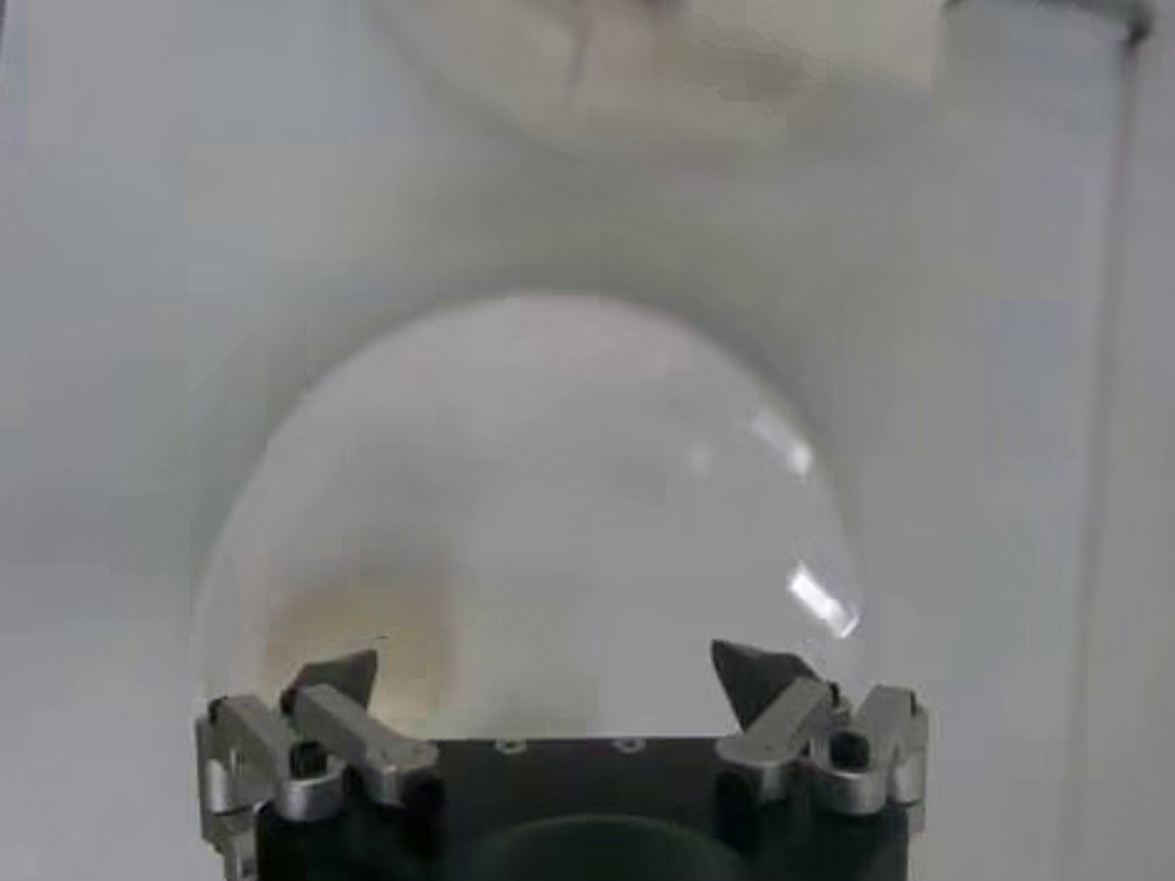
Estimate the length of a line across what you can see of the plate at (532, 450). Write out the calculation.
Physical span ≈ 29.0 cm
Edges: (228, 522), (839, 509)
Apparent span = √((839 - 228)² + (522 - 509)²) = 611 px
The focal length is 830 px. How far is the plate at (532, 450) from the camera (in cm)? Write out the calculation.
Distance from the camera = focal length × physical span / apparent span = 830 × 29.0 / 611 = 39.4 cm
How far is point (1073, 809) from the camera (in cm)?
47.0
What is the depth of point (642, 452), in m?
0.396
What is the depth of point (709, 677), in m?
0.406
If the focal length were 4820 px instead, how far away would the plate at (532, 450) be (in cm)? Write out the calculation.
Distance from the camera = focal length × physical span / apparent span = 4820 × 29.0 / 611 = 228.8 cm
